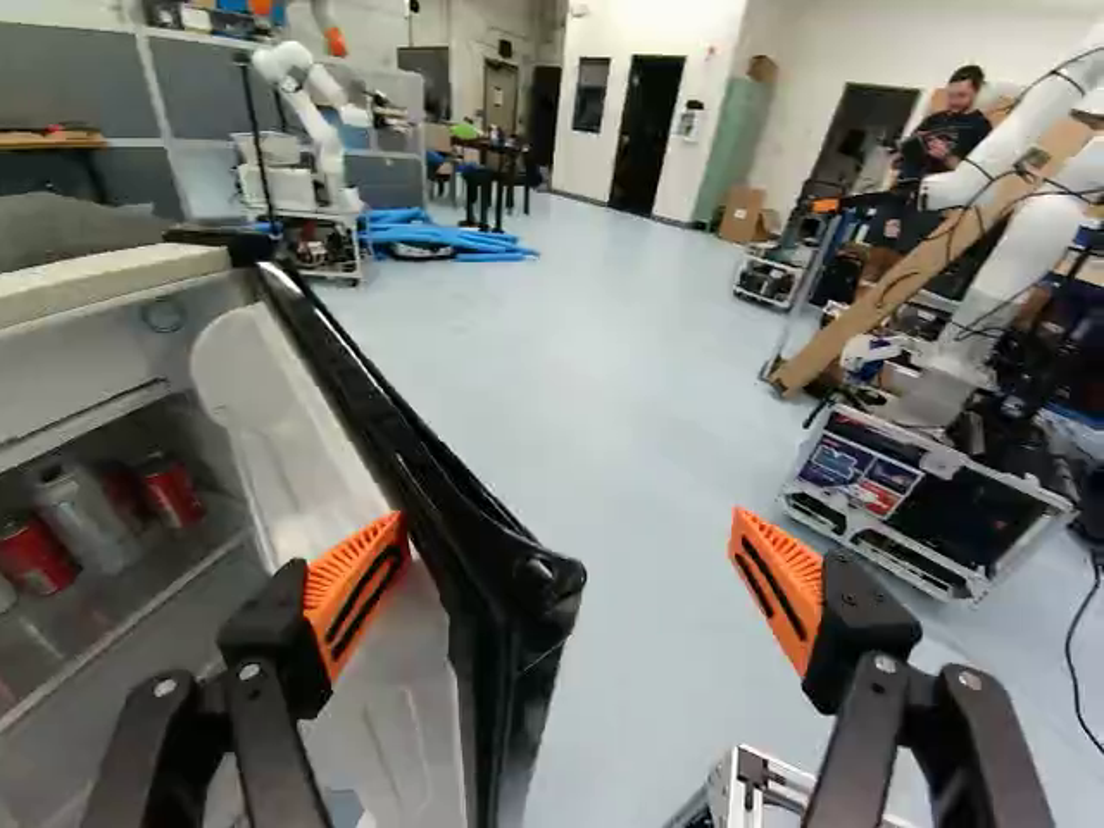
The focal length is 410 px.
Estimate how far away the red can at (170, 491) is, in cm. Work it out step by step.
True size ≈ 10.7 cm
Endpoints: (152, 455), (187, 525)
Apparent size = sqrt((187 - 152)^2 + (525 - 455)^2) = 78 px
Distance from the camera = focal length * true size / apparent size = 410 * 10.7 / 78 = 56.2 cm
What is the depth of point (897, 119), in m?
4.695
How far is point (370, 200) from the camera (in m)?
3.264
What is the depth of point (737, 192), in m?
5.383
